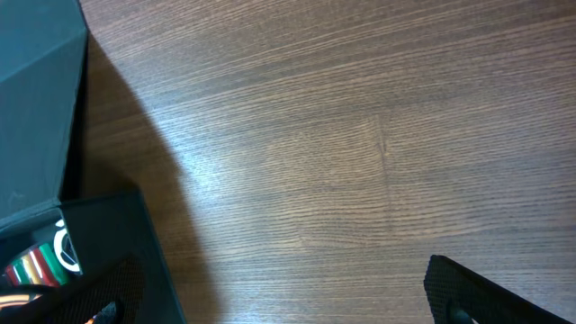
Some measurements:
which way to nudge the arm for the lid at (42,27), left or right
Left.
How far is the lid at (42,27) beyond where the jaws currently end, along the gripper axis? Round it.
26 centimetres.
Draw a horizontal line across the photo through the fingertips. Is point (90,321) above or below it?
Below.
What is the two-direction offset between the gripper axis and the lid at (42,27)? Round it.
Left by 25 centimetres, up by 7 centimetres.
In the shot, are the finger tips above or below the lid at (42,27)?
Below.
